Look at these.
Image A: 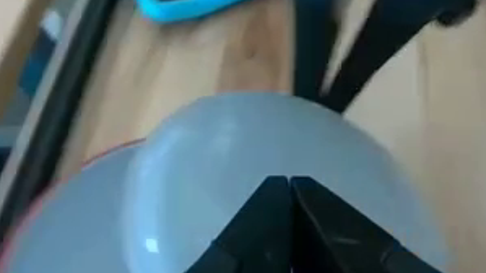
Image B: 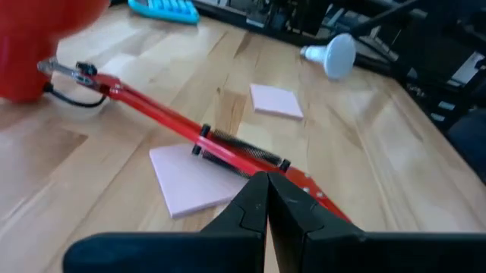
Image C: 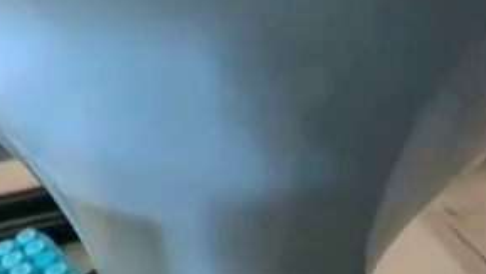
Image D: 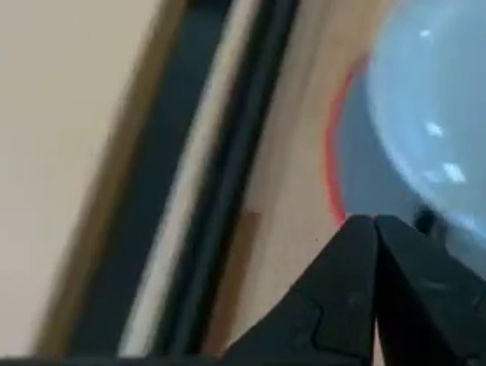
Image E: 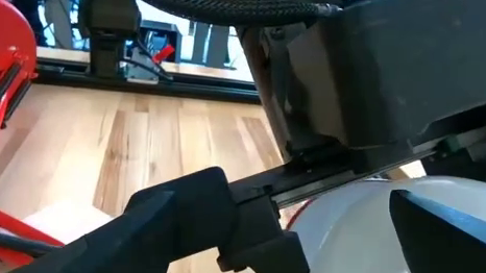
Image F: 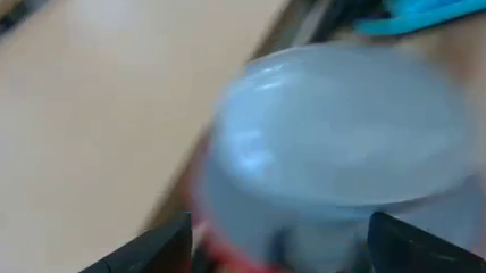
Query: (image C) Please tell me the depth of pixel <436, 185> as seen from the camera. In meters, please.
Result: approximately 0.070 meters
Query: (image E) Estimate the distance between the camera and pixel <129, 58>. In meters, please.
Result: approximately 0.553 meters
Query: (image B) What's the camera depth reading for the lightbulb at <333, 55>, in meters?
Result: approximately 0.501 meters
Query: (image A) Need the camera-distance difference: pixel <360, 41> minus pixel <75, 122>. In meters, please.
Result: approximately -0.203 meters
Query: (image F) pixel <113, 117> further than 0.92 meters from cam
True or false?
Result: false
